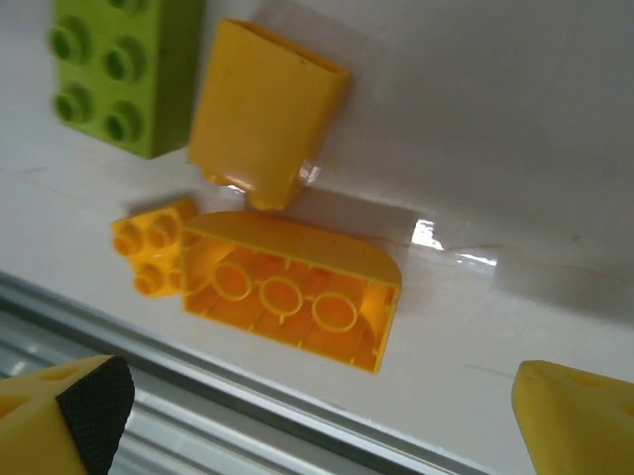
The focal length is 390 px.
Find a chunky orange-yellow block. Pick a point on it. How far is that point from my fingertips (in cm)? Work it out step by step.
Where the fingertips would meet: at (320, 376), depth: about 9.4 cm
Chunky orange-yellow block: at (146, 237), depth: about 12.9 cm
Forward = object depth - fingertip depth = 12.9 - 9.4 = 3.5 cm
Right of the fingertips: about -5.8 cm
Down from the fingertips: about -3.3 cm
Straight-line distance = sqrt(forward^2 + right^2 + down^2) = sqrt(3.5^2 + (-5.8)^2 + (-3.3)^2) = 7.5 cm
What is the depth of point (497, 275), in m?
0.11
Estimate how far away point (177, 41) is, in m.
0.10
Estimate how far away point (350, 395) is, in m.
0.15
